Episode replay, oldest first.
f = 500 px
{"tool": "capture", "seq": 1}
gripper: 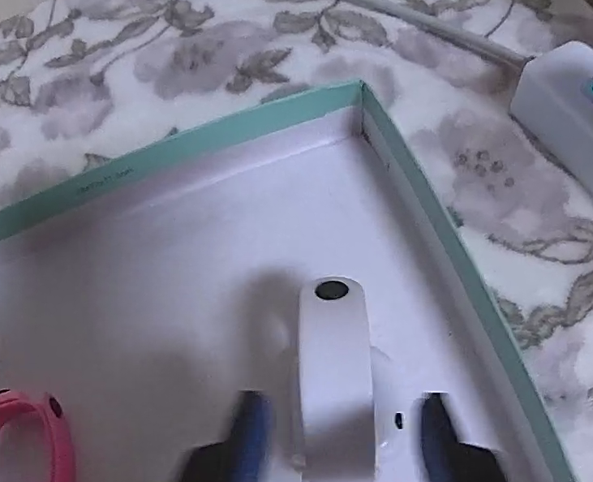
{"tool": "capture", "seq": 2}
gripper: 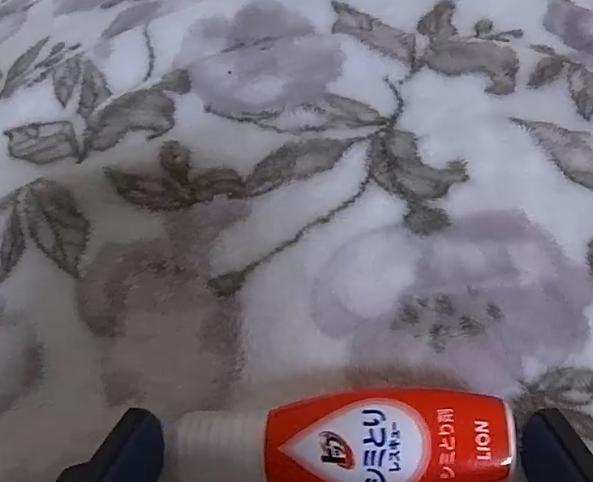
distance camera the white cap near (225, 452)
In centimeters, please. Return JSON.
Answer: {"value_cm": 10.0}
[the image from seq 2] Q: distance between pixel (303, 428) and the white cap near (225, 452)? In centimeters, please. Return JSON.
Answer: {"value_cm": 1.8}
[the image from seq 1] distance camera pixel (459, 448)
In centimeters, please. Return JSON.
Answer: {"value_cm": 8.6}
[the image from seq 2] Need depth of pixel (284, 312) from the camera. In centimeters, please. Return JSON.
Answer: {"value_cm": 13.2}
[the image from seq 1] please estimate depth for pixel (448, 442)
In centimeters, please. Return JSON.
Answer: {"value_cm": 8.9}
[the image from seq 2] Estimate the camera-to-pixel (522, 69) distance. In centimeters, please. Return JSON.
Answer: {"value_cm": 16.7}
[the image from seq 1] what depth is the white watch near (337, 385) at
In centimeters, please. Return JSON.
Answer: {"value_cm": 12.2}
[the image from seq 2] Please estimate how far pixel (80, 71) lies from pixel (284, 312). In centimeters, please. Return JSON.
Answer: {"value_cm": 15.2}
